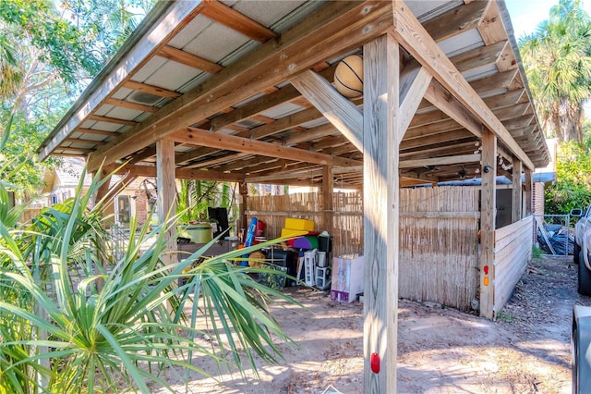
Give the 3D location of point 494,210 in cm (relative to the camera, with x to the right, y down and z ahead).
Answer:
(265, 18, 391)

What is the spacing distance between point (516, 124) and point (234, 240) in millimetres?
5833

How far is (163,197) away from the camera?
3545 millimetres

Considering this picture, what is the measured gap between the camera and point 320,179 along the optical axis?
374 inches

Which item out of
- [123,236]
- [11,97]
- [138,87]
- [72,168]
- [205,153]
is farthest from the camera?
[72,168]

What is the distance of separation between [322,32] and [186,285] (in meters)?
1.57

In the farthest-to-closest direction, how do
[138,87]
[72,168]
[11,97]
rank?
[72,168]
[11,97]
[138,87]

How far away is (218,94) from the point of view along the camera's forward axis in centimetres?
260

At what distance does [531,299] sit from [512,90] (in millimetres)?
3607

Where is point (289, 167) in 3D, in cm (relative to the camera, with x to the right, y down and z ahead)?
(-15, -74, 748)

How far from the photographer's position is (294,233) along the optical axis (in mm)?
6105

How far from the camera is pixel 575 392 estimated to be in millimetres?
1896

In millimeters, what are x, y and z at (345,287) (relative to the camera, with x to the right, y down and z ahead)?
(811, 1451, 4742)

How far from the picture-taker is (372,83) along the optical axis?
166 centimetres

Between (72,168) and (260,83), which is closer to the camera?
(260,83)

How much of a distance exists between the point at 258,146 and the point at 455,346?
3499mm

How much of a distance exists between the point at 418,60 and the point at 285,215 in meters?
5.08

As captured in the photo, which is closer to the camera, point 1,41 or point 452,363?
point 452,363

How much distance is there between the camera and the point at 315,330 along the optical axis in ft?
12.1

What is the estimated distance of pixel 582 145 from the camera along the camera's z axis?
40.8ft

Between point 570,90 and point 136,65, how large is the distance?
16.5 metres

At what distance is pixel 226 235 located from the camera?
828 cm

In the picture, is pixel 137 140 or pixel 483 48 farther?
pixel 137 140
